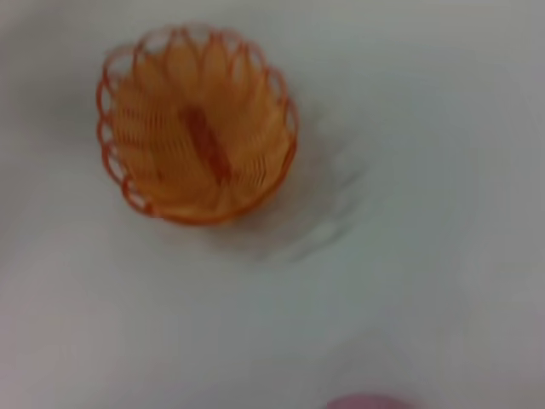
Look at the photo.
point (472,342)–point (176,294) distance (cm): 18.6
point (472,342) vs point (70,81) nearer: point (472,342)
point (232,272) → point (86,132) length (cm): 16.7
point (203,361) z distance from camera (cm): 31.9
